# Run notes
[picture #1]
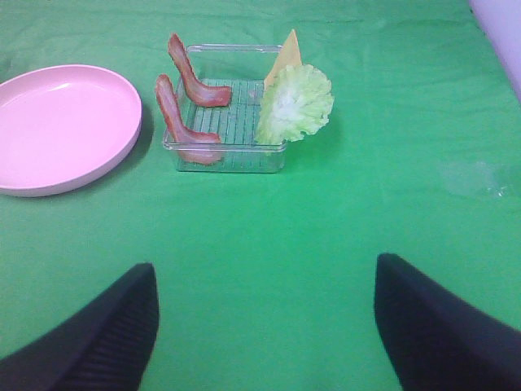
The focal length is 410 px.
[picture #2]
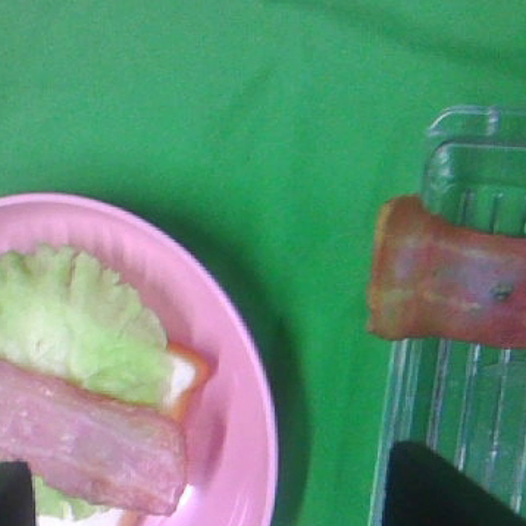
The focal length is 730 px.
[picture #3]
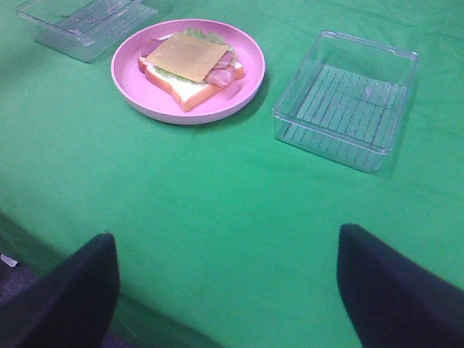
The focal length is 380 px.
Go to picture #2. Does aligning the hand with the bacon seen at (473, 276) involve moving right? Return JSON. {"value": true}
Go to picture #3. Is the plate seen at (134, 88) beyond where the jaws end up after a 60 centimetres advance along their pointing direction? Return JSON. {"value": false}
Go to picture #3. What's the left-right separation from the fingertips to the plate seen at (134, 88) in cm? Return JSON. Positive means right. {"right_cm": -10.8}
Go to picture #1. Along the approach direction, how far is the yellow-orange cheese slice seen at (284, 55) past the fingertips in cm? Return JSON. {"value_cm": 42.4}
